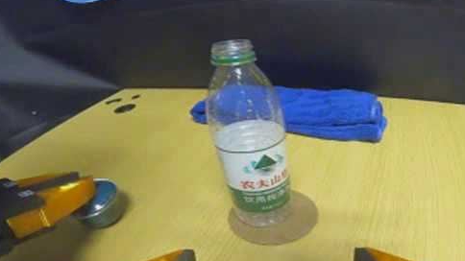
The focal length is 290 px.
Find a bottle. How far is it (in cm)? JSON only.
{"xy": [242, 102], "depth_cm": 21.3}
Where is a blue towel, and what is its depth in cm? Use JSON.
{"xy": [331, 123], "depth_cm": 44.0}
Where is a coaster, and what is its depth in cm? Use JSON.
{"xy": [281, 233], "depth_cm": 27.0}
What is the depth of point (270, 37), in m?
0.487
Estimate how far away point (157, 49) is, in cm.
56.6
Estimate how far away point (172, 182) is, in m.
0.363
